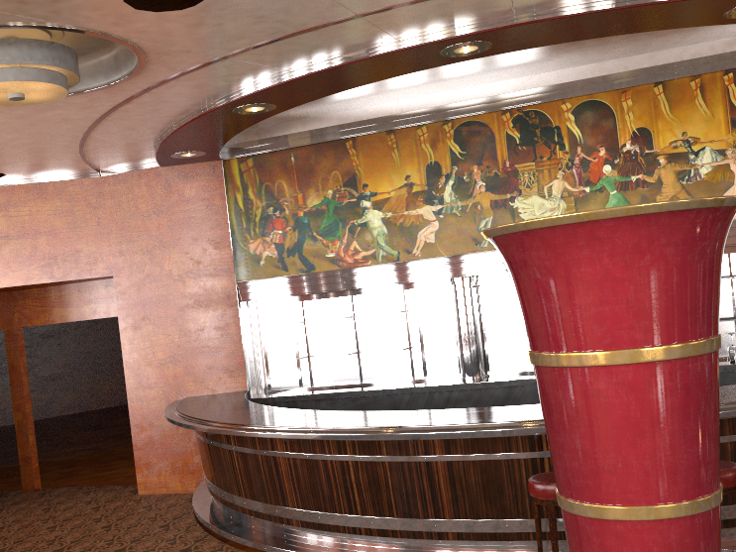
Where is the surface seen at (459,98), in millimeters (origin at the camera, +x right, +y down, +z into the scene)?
(876, -1714, 8672)

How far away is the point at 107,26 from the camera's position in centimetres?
495

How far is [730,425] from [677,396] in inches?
186

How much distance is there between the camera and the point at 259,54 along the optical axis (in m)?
5.88

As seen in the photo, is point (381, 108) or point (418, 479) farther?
point (381, 108)

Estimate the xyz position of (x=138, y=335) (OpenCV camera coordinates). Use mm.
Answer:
(-2530, 653, 9523)

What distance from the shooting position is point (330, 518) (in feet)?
20.9

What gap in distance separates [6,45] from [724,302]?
643 cm

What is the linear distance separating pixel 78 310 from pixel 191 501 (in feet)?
9.39

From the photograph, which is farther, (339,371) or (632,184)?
(339,371)

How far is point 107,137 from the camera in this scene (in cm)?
787

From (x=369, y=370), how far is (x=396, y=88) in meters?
2.91

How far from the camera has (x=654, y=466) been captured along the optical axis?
1.26 metres

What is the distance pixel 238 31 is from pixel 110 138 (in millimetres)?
3024

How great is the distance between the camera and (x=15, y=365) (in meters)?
10.4

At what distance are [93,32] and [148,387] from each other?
5.28 meters

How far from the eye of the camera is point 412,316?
911 centimetres

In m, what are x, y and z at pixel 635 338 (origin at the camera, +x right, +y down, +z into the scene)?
(0.37, 0.09, 1.25)

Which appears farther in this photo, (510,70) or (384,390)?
(384,390)

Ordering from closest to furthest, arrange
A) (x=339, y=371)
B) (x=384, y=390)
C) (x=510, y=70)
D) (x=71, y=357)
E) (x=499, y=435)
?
(x=499, y=435) → (x=510, y=70) → (x=384, y=390) → (x=339, y=371) → (x=71, y=357)

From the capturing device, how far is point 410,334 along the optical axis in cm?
913

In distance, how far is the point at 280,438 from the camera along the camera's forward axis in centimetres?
658

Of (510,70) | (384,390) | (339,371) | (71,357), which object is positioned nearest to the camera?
(510,70)
